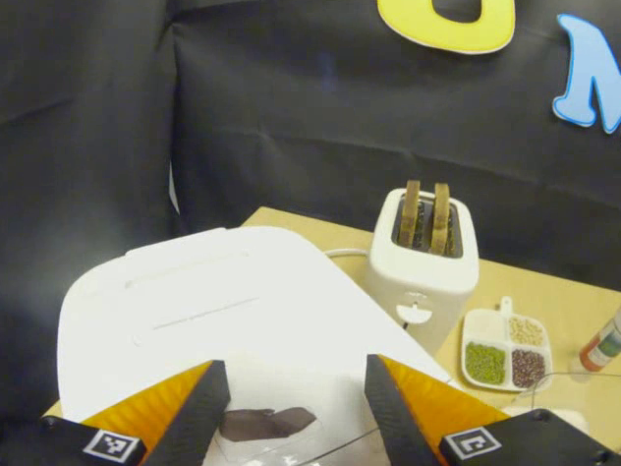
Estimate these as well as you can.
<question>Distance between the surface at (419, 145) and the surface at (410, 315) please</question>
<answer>Approximately 461 millimeters.</answer>
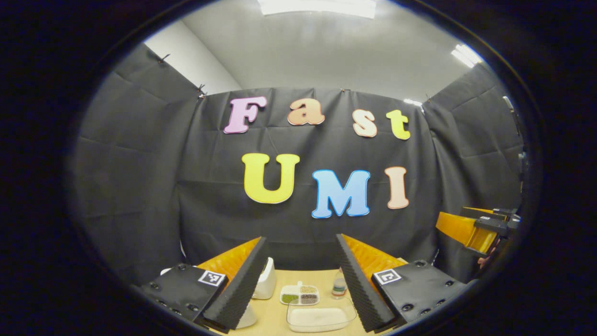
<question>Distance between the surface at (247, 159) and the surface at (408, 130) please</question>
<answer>Approximately 1212 millimeters.</answer>
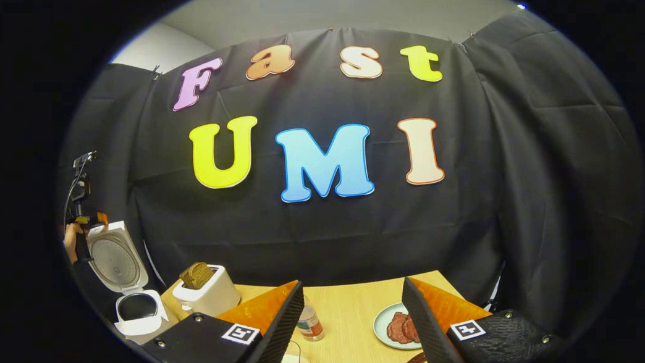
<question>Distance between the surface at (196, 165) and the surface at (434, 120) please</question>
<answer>Approximately 1034 millimeters.</answer>
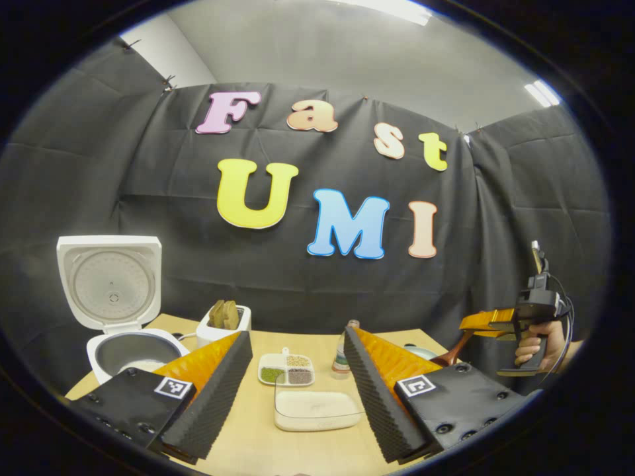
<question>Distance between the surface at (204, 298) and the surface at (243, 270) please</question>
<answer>Approximately 245 millimeters.</answer>
